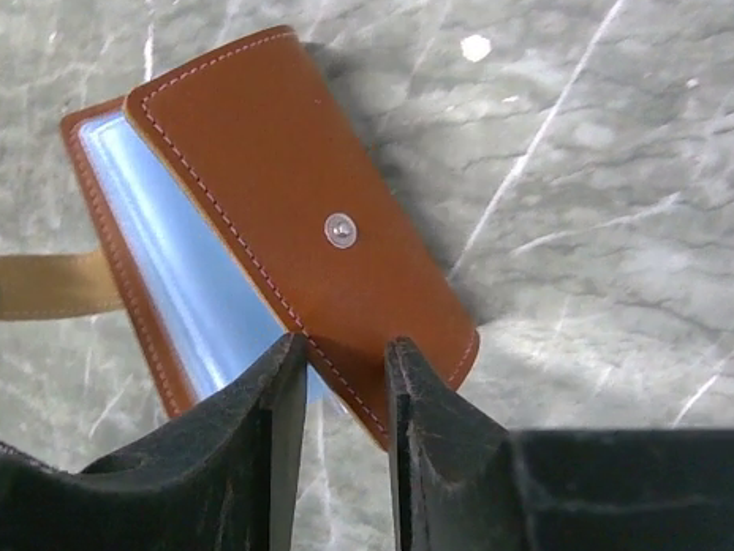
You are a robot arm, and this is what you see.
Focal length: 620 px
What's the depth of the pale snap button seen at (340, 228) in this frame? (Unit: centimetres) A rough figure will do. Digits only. 16
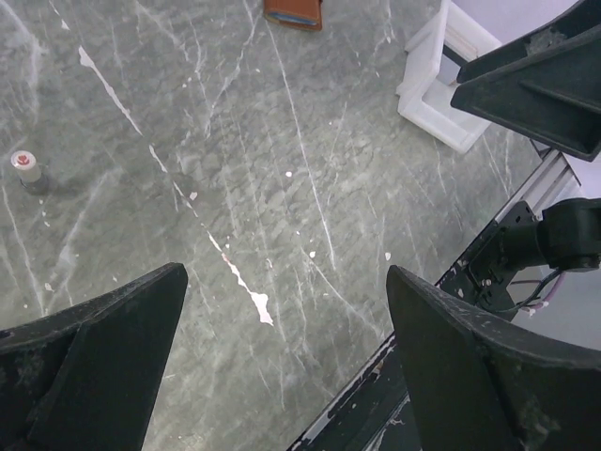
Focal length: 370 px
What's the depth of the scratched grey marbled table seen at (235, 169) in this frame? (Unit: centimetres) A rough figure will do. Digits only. 39
